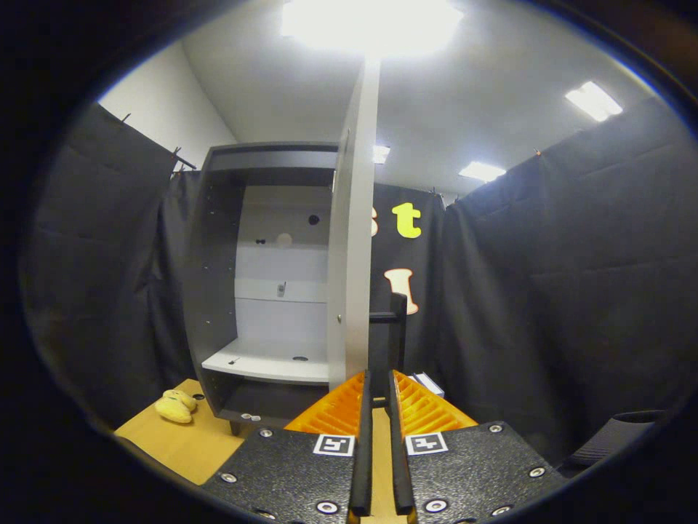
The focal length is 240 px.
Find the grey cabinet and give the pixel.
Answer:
[223,276]

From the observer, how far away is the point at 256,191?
0.80 metres

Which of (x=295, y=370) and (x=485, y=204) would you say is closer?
(x=295, y=370)

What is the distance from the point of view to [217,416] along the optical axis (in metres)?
0.44

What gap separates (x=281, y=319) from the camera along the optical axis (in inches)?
29.65

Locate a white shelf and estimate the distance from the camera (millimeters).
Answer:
(267,360), 570 millimeters

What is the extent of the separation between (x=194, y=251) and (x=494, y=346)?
1165 mm

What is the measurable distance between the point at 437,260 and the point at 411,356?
69.5 cm

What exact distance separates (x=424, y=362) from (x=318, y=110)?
2.83 metres

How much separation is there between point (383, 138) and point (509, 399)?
3.22m

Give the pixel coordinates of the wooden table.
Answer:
(201, 444)

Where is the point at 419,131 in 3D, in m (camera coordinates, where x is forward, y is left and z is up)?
(2.406, -0.784, 1.844)

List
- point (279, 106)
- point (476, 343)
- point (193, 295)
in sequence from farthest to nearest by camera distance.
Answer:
point (279, 106), point (476, 343), point (193, 295)

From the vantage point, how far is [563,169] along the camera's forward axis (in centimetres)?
52.6

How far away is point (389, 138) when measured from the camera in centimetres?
266.4

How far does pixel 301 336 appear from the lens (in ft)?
2.46

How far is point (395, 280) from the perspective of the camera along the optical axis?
1.36 meters

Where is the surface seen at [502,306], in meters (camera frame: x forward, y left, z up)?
(0.856, -0.656, -0.215)

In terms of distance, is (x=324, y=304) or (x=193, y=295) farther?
(x=324, y=304)

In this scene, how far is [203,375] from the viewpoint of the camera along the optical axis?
444 mm
